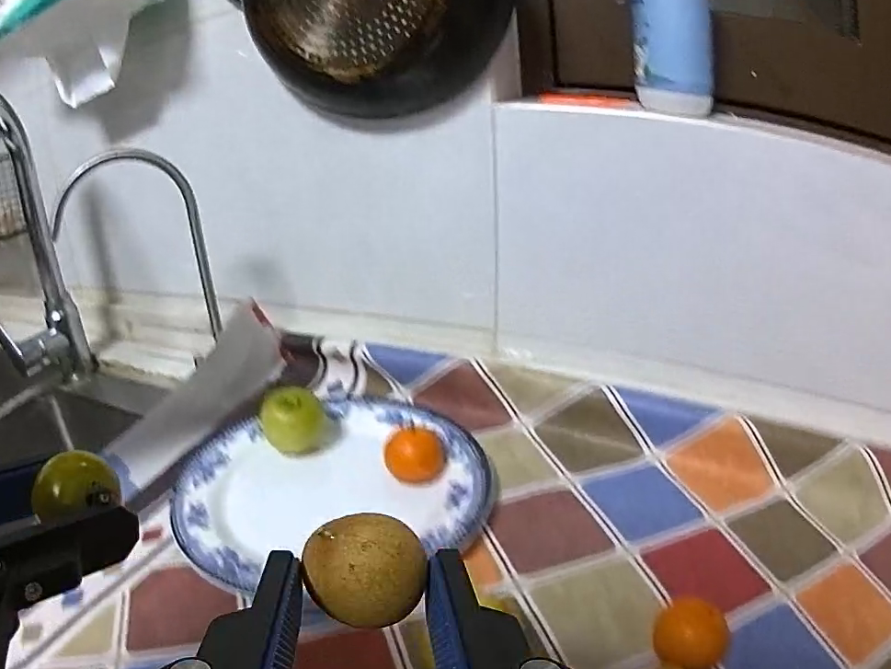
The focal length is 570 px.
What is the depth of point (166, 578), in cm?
33.2
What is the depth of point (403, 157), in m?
0.418
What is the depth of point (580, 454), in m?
0.404
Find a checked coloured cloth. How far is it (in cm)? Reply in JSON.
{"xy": [769, 516], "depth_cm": 31.8}
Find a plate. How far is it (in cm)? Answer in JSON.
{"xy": [300, 507], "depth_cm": 38.0}
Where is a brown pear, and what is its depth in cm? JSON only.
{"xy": [364, 570], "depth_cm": 11.3}
